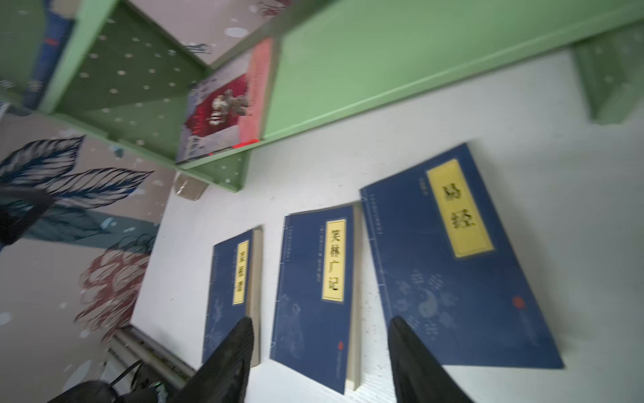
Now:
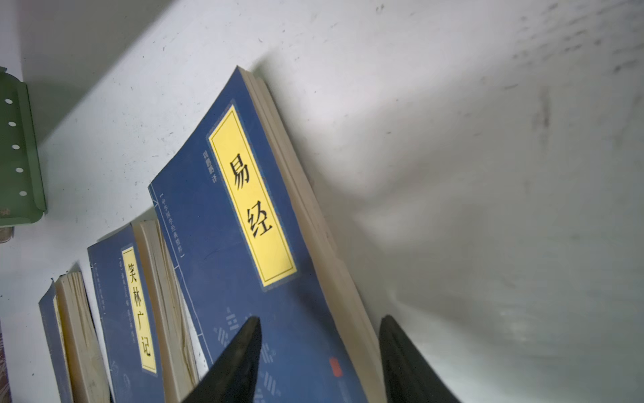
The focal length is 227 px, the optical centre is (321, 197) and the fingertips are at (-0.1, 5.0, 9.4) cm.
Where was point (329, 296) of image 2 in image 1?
[522, 265]
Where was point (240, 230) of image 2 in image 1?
[442, 223]
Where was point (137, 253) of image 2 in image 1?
[350, 224]
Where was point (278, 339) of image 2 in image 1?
[462, 289]
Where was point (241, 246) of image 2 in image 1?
[440, 233]
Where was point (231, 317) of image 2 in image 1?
[417, 275]
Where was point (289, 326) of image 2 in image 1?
[476, 282]
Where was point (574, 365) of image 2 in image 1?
out of view
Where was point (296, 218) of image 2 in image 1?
[499, 221]
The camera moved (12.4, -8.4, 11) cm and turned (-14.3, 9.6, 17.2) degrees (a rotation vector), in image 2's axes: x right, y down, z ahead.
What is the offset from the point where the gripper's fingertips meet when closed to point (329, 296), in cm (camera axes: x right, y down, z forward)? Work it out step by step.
Same point in image 1: (522, 265)
Lens distortion: small
Without the rotation = (522, 265) rotated by (14.3, -9.6, -17.2) degrees = (463, 154)
Shift in y = 154 - 296 = -142 px
Pixels from centre = 154 - 197 = -43 px
Depth = (focal length * move down - pixels from centre * move ahead) / shift = (227 * (-8.4) - (-43) * 11) / (-142) = (-1906.8 - (-473)) / (-142) = -1433.8 / (-142) = 10.1 cm
Right of the camera ≈ 0.4 cm
Down from the camera ≈ 4.1 cm
Offset = (right, down, depth) - fingertips = (0.4, 4.1, 10.1) - (-0.1, 5.0, 9.4) = (0.5, -0.9, 0.7) cm
Would the fingertips close on that exact spot? maybe
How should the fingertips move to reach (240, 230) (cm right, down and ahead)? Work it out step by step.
Same point in image 1: (442, 223)
Lens distortion: small
Without the rotation = (442, 223) rotated by (14.3, -9.6, -17.2) degrees = (393, 137)
Shift in x = 393 - 240 = 153 px
Pixels from centre = 393 - 321 = 72 px
Depth = (focal length * move right - pixels from centre * move ahead) / shift = (227 * 12.4 - 72 * 11) / 153 = (2814.8 - 792) / 153 = 2022.8 / 153 = 13.2 cm
Right of the camera = (x - centre x) * depth / focal length = (240 - 321) * 13.2 / 227 = -4.7 cm
Down from the camera = (y - centre y) * depth / focal length = (230 - 197) * 13.2 / 227 = 1.9 cm
Offset = (right, down, depth) - fingertips = (-4.7, 1.9, 13.2) - (-0.1, 5.0, 9.4) = (-4.6, -3.1, 3.8) cm
Would the fingertips close on that exact spot? no
